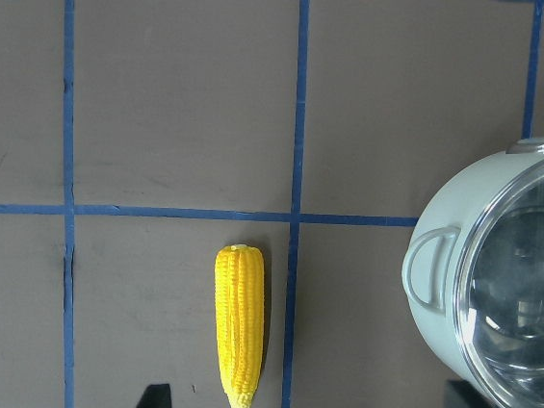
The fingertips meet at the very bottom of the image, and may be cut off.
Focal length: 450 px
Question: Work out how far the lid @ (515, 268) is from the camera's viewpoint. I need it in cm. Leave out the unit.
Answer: 43.8

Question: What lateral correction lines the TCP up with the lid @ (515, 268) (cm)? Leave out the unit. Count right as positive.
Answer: 23.0

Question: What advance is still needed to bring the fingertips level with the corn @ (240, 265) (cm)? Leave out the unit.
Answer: 27.5

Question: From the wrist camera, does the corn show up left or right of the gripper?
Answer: left

